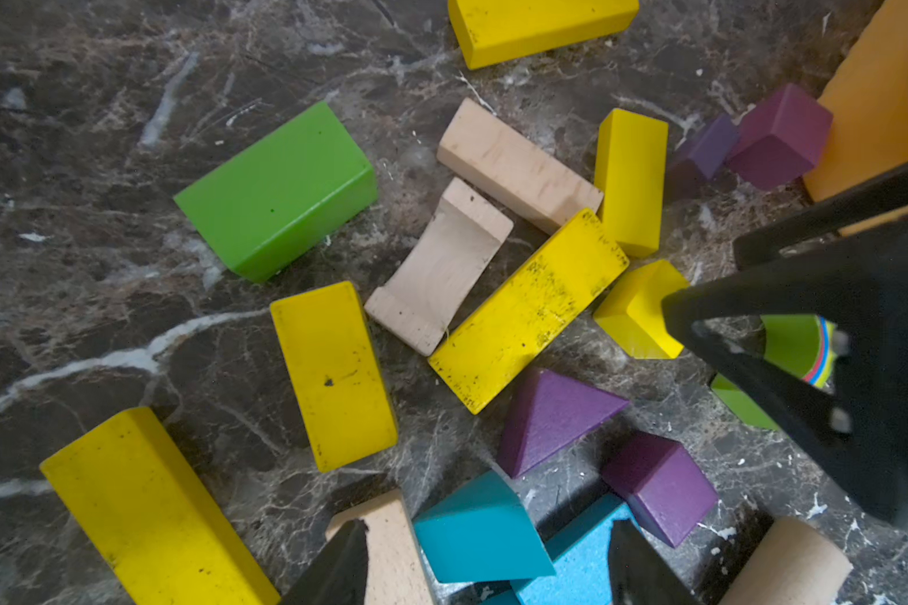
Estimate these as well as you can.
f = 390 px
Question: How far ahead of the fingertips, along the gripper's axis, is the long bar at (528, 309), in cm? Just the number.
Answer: 8.2

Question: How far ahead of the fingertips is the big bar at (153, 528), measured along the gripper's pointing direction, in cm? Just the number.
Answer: 2.6

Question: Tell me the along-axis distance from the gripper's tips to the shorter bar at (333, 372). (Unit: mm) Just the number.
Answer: 51

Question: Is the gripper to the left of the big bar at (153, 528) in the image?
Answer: No

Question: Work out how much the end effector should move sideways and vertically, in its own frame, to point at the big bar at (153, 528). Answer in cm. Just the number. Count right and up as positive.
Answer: [-11.4, -3.1]

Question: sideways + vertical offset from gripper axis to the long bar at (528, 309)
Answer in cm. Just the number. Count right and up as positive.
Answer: [1.7, 2.0]

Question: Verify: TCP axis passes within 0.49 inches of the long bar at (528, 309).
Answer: No

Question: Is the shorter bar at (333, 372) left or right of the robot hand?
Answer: left

